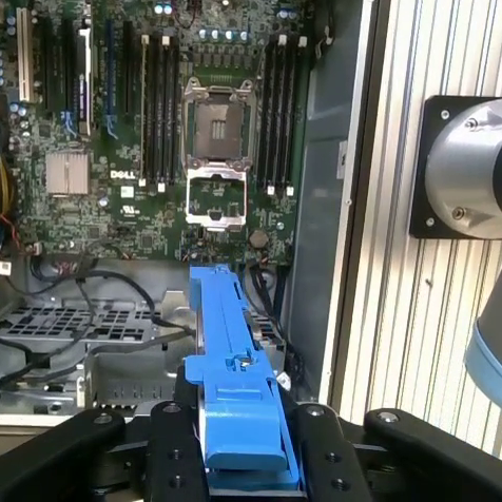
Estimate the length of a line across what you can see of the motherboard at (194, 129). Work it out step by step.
Physical span ~ 31.8 cm
Edges: (6, 129), (305, 129)
Apparent span = 305 - 6 = 299 px
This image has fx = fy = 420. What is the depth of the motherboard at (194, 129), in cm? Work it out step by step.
Distance from the camera = focal length * physical span / apparent span = 420 * 31.8 / 299 = 44.7 cm
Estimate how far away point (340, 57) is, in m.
0.360
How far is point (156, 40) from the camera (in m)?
0.419
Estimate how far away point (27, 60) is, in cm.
41.8
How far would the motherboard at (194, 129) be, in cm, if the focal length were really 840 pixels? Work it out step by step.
Distance from the camera = focal length * physical span / apparent span = 840 * 31.8 / 299 = 89.3 cm
